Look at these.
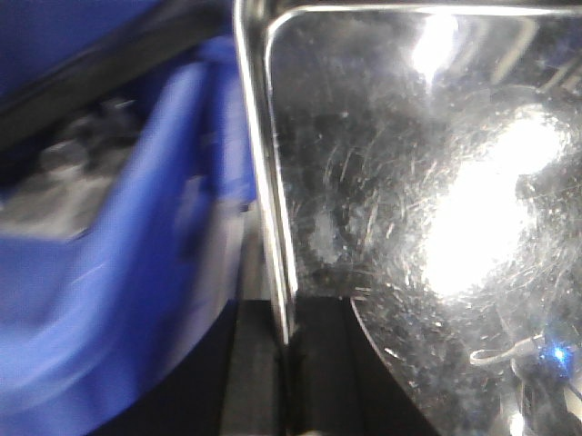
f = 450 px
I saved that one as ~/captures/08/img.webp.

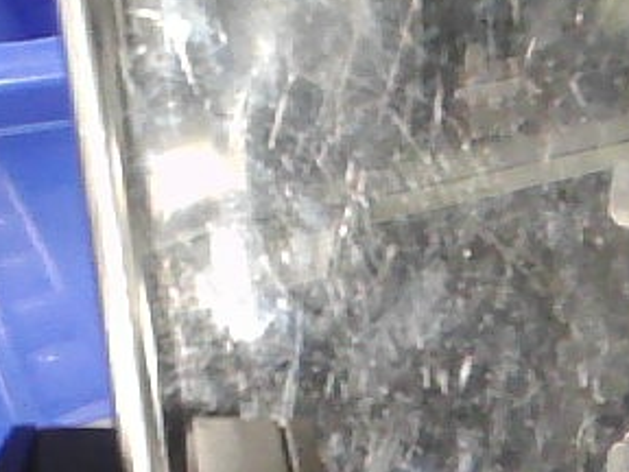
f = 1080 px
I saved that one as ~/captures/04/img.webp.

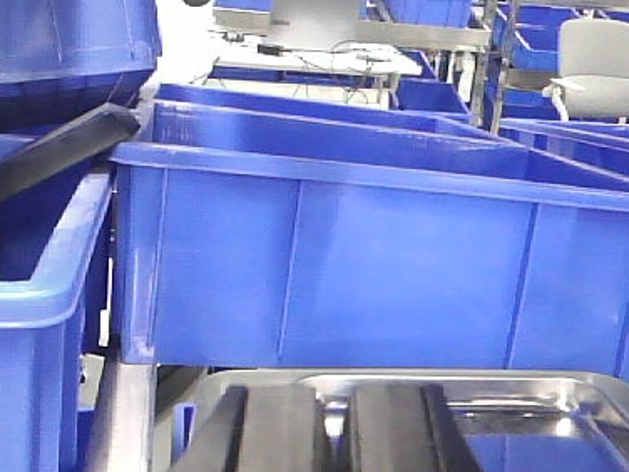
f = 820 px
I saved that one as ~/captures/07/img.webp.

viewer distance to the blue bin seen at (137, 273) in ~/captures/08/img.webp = 0.203 m
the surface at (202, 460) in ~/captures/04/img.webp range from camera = 0.102 m
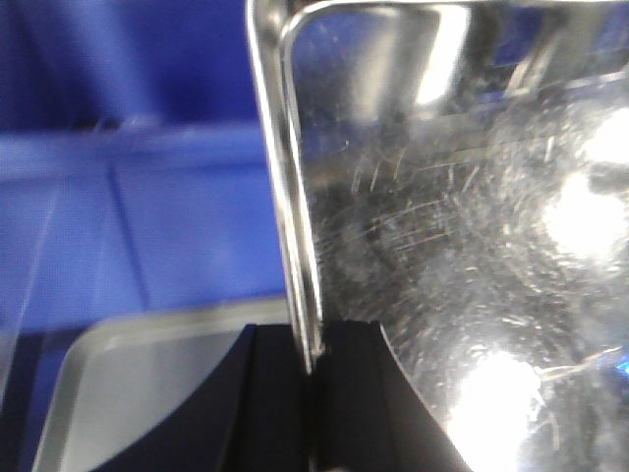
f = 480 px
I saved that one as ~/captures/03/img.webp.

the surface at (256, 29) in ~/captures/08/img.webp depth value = 0.175 m
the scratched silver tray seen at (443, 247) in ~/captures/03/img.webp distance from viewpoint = 0.158 m
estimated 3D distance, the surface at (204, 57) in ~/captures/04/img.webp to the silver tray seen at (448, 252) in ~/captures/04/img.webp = 0.048 m
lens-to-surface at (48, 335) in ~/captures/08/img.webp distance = 0.147 m
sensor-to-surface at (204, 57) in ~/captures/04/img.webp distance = 0.146 m
